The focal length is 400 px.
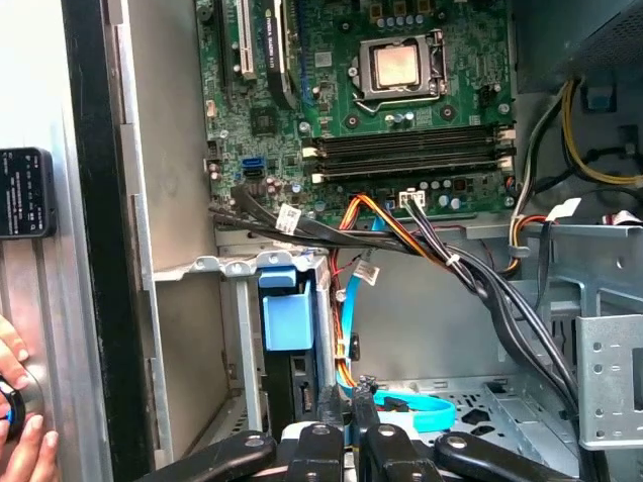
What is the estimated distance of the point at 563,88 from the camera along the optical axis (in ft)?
0.983

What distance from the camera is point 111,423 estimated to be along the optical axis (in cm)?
18.1

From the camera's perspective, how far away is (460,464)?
9.9 cm

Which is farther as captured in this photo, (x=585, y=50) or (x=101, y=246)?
(x=585, y=50)

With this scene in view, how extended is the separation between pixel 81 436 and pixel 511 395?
392mm

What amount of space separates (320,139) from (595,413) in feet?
0.790

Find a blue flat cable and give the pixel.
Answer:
(435, 414)

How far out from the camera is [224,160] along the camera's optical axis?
329 mm

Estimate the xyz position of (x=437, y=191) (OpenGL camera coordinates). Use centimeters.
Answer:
(9.2, 3.9, -31.7)

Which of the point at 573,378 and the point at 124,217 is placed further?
the point at 573,378

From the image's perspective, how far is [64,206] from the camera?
1.182ft

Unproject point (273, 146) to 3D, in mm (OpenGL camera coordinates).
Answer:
(-39, 78, -328)

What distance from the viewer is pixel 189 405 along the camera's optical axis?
0.259 meters

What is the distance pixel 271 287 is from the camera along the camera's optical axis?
0.191m

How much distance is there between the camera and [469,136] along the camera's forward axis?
31.0cm

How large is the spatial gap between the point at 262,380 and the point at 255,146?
0.199m

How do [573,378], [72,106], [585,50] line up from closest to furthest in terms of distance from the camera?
[72,106] < [573,378] < [585,50]

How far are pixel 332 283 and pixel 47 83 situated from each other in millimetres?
317
